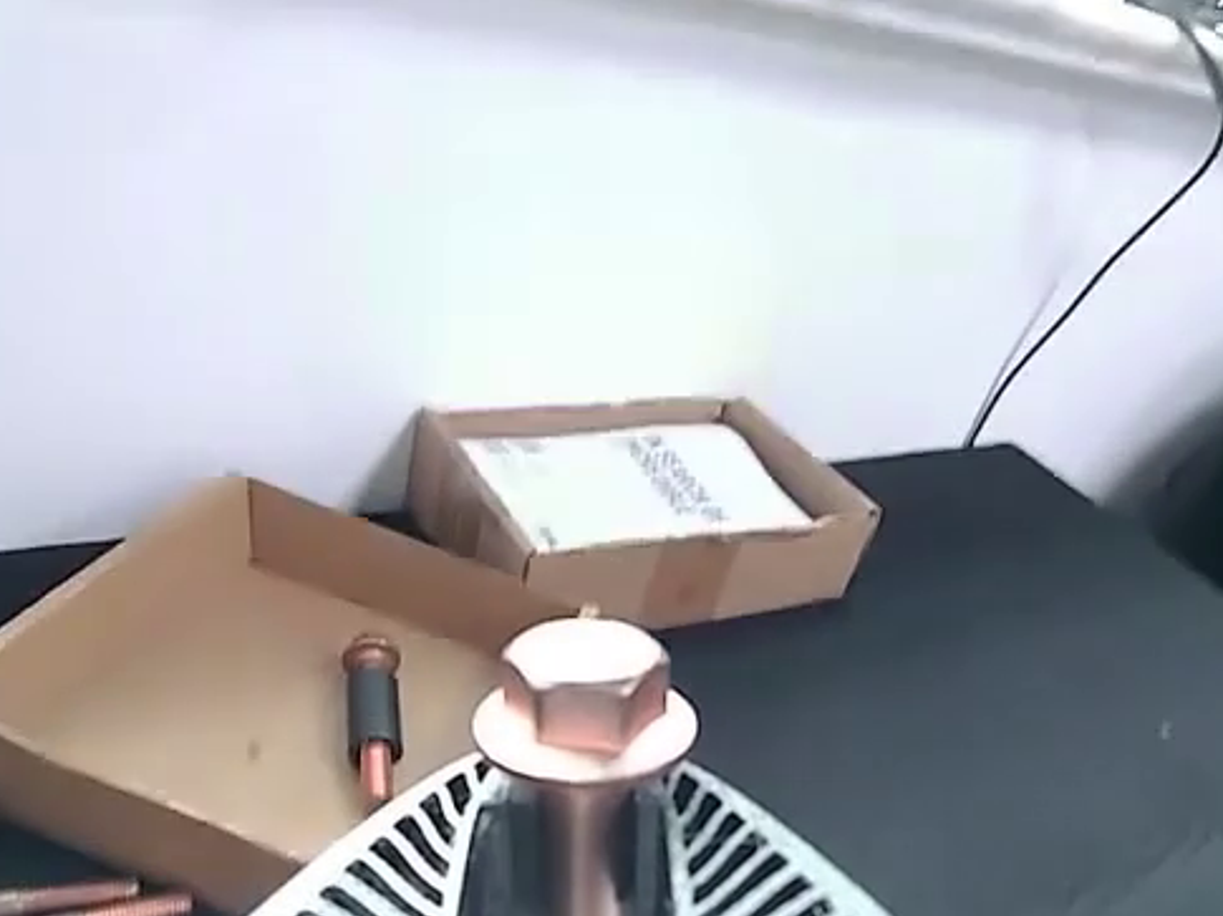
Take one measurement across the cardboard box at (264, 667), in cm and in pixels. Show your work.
Real span: about 17.7 cm
Edges: (39, 829), (430, 548)
Span in pixels = sqrt((430 - 39)^2 + (829 - 548)^2) = 481 px
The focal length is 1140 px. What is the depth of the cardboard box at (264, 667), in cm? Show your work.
Distance = focal length * real span / span in pixels = 1140 * 17.7 / 481 = 42.0 cm
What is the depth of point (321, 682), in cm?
42.9
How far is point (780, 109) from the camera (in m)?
0.545
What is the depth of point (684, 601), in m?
0.535
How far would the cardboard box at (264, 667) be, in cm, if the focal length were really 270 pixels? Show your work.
Distance = focal length * real span / span in pixels = 270 * 17.7 / 481 = 9.9 cm
